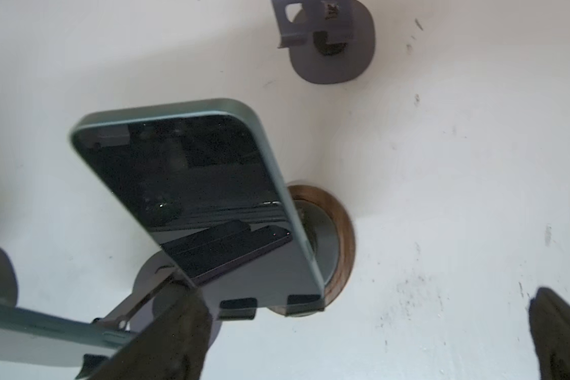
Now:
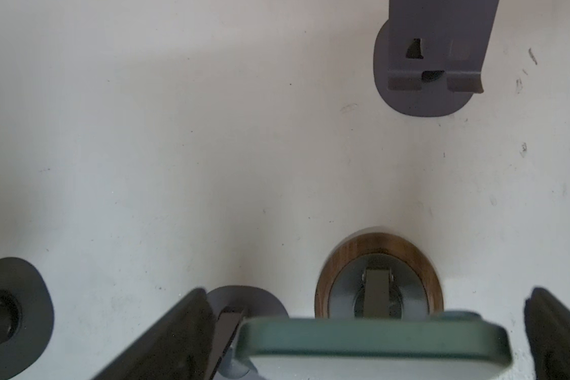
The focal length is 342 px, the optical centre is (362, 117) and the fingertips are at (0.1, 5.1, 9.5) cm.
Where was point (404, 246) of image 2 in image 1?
[318, 193]
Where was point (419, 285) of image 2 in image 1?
[331, 224]
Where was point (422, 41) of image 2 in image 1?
[303, 8]
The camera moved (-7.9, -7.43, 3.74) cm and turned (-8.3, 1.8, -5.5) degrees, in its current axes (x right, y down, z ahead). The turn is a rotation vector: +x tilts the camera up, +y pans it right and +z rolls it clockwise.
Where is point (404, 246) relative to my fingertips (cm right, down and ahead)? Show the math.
In image 1: (318, 193)
Lens distortion: small
Without the rotation = (318, 193) rotated by (8.3, -1.8, 5.5) degrees = (303, 138)
Parallax in y = 138 - 246 = -108 px
Pixels from centre = 138 - 117 = 21 px
Depth = (focal length * move down - pixels from centre * move ahead) / parallax = (342 * (-7.43) - 21 * 3.74) / (-108) = (-2541.06 - 78.54) / (-108) = -2619.6 / (-108) = 24.3 cm
Right of the camera ≈ 3.0 cm
Down from the camera ≈ 8.6 cm
From the fingertips = (right, down, depth) - fingertips = (3.0, 8.6, 24.3) - (0.1, 5.1, 9.5) = (2.9, 3.5, 14.8) cm
Between the fingers? no
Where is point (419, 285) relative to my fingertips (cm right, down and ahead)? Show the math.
In image 1: (331, 224)
Lens distortion: small
Without the rotation = (331, 224) rotated by (8.3, -1.8, 5.5) degrees = (314, 168)
Parallax in y = 168 - 285 = -117 px
Pixels from centre = 168 - 117 = 51 px
Depth = (focal length * move down - pixels from centre * move ahead) / parallax = (342 * (-7.43) - 51 * 3.74) / (-117) = (-2541.06 - 190.74) / (-117) = -2731.8 / (-117) = 23.3 cm
Right of the camera ≈ 3.9 cm
Down from the camera ≈ 10.7 cm
From the fingertips = (right, down, depth) - fingertips = (3.9, 10.7, 23.3) - (0.1, 5.1, 9.5) = (3.8, 5.6, 13.8) cm
Between the fingers? no
